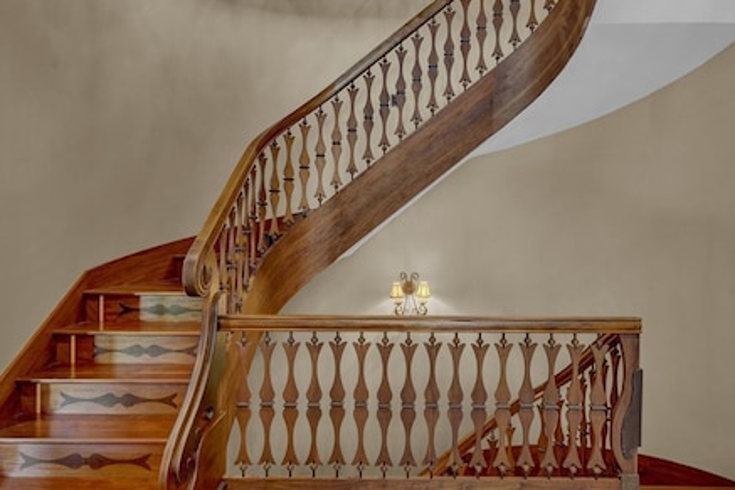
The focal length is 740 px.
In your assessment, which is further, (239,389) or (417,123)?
(417,123)

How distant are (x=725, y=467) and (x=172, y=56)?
490 cm

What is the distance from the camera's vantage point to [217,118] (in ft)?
18.8

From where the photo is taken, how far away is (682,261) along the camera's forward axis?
5.61m

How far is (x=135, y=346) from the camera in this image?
4.13 m

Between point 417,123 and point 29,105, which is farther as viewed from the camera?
point 417,123

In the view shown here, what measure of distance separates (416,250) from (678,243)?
2151 mm

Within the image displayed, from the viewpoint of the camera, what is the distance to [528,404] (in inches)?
133

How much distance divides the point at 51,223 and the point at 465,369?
3656mm

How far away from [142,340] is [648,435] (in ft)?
13.0

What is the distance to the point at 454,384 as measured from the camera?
10.8 ft

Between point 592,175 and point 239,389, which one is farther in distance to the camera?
point 592,175

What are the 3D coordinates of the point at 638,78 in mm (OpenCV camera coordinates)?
(1874, -1152, 5026)

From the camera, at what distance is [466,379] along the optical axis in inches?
255

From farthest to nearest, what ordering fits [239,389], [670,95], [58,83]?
1. [670,95]
2. [58,83]
3. [239,389]

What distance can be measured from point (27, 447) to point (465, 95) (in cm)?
331

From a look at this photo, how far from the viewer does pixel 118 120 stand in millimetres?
5056

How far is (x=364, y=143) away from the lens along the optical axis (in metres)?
6.15

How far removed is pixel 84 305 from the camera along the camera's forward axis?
4585 millimetres

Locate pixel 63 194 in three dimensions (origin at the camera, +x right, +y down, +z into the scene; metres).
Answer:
(-1.82, -0.30, 4.47)

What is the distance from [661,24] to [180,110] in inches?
133

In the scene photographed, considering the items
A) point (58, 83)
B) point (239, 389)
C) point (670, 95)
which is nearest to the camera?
point (239, 389)

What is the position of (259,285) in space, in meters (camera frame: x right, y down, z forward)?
(-0.64, 0.24, 4.43)
